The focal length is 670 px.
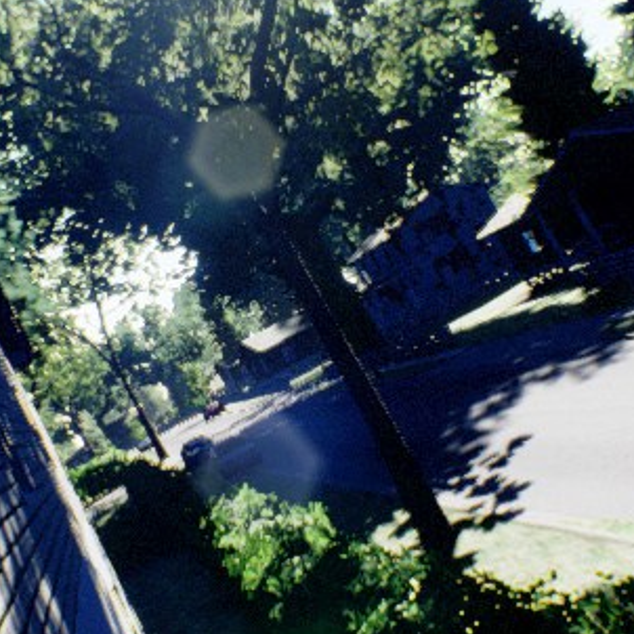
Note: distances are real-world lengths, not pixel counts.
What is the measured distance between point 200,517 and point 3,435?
845 cm

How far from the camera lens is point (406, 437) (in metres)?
22.4

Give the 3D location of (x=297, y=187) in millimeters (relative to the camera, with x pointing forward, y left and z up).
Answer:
(46580, 1587, 9075)

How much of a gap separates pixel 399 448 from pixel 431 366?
21.7m

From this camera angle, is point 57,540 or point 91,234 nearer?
point 57,540

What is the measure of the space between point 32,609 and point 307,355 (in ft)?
243

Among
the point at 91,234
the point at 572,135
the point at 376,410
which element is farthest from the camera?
the point at 91,234

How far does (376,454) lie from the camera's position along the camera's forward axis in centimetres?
2218

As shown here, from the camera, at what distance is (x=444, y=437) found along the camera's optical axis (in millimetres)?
20116

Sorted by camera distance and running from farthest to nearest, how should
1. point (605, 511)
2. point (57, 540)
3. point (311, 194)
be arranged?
point (311, 194) → point (605, 511) → point (57, 540)

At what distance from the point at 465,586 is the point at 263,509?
633cm

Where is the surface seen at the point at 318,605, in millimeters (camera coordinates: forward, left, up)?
(7358, 31, -3068)

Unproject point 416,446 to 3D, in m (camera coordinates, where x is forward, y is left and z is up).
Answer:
(20.73, -2.86, -3.82)

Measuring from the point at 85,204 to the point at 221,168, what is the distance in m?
26.7

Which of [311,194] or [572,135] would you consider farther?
[311,194]

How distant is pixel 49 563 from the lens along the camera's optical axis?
531cm

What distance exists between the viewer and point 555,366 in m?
21.8

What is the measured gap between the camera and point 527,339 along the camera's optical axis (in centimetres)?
2833

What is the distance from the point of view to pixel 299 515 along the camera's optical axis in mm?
10779

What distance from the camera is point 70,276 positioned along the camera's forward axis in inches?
2088

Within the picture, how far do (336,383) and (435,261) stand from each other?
1716cm

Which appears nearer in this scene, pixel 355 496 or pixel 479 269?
pixel 355 496

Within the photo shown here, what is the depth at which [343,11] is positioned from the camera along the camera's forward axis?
420 inches
